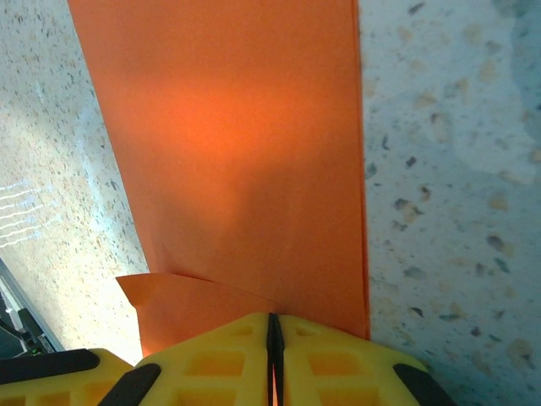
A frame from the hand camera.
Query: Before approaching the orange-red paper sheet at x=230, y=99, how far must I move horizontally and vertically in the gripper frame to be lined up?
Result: left 0.4 inches / up 2.4 inches
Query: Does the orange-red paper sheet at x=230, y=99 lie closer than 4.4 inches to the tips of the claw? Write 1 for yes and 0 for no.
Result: 1
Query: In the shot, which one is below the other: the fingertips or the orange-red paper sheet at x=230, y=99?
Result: the fingertips
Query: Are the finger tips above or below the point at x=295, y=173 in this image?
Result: below
